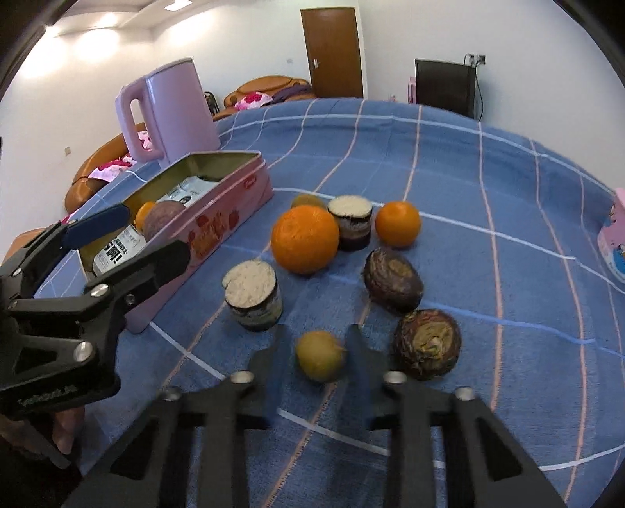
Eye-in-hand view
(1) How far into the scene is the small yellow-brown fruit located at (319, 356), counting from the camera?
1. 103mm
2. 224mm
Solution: 1
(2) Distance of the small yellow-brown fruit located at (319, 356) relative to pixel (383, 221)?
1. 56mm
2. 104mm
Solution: 2
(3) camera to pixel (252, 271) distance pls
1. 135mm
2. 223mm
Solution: 1
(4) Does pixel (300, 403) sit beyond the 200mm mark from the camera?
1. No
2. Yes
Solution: 1
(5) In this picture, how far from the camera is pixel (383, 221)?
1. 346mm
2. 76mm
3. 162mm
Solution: 3
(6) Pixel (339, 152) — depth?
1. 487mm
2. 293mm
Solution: 2
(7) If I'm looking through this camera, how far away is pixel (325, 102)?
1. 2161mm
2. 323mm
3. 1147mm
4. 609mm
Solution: 2
